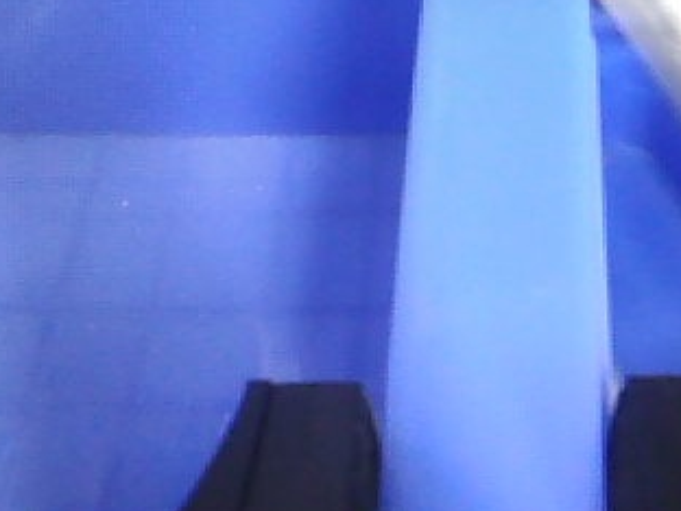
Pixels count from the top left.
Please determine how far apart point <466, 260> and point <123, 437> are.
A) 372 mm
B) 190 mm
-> B
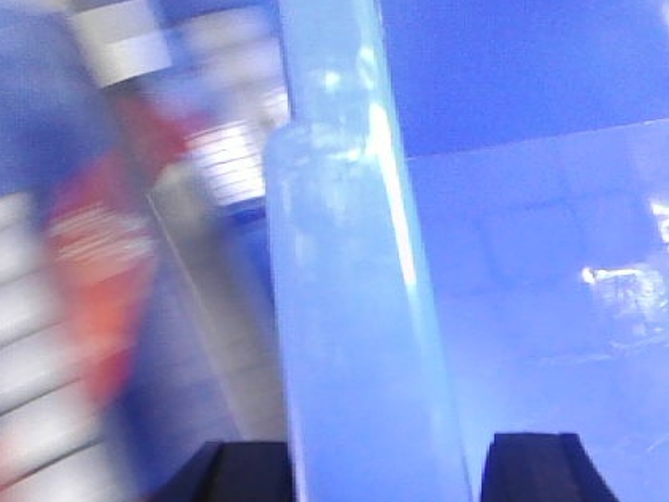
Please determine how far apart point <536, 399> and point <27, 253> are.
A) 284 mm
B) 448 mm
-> A
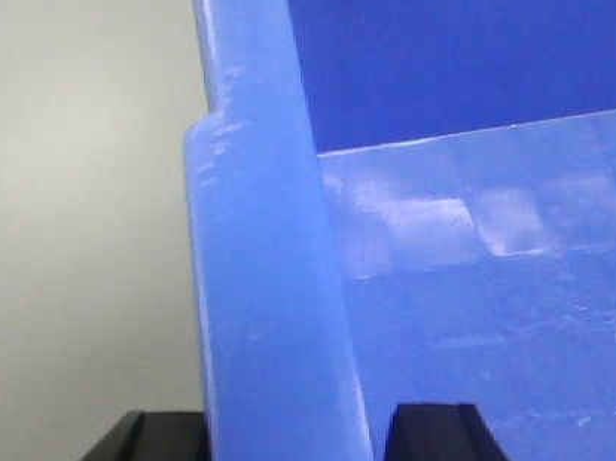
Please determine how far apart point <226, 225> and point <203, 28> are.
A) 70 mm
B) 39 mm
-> B
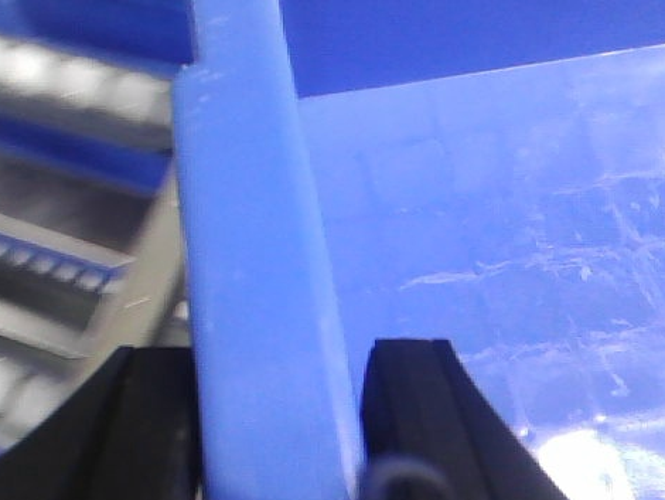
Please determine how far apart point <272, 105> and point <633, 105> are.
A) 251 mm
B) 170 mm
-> A
